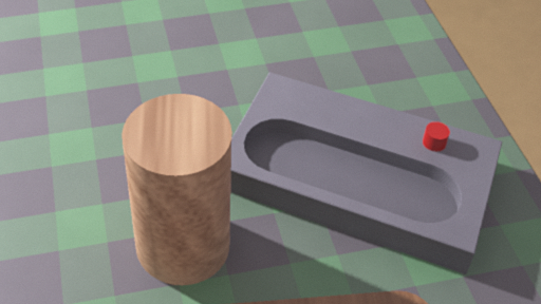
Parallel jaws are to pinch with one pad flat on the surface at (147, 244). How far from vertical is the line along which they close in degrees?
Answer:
90
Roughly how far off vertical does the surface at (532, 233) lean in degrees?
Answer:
90
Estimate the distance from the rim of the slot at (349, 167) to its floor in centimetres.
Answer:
1
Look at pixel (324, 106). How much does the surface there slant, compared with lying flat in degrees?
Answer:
0
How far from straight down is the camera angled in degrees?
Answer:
41
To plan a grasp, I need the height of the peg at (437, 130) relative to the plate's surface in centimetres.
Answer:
1
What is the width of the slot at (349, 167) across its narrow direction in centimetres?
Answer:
4
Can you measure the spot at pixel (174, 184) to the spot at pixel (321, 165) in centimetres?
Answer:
12
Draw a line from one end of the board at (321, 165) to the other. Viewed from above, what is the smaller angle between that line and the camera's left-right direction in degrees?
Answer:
21
